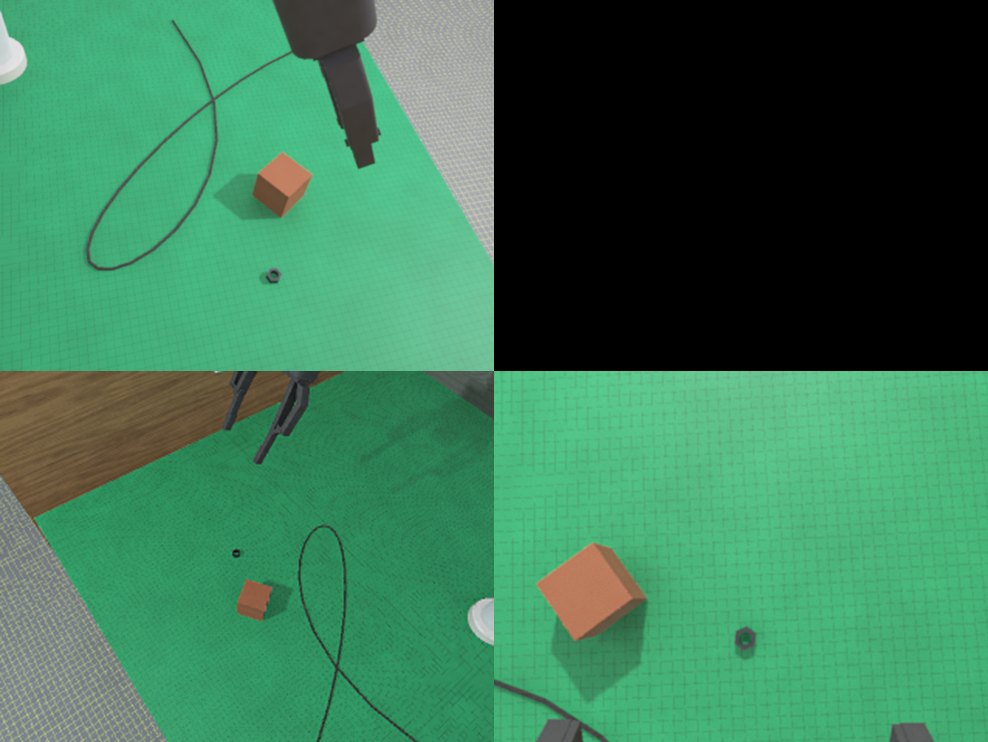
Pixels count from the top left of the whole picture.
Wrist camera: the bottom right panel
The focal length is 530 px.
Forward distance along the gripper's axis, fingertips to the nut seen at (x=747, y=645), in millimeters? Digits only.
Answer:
251
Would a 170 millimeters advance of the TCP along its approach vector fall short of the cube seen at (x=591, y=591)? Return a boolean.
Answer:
True
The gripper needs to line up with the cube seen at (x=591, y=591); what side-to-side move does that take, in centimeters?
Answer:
10.6 to the left
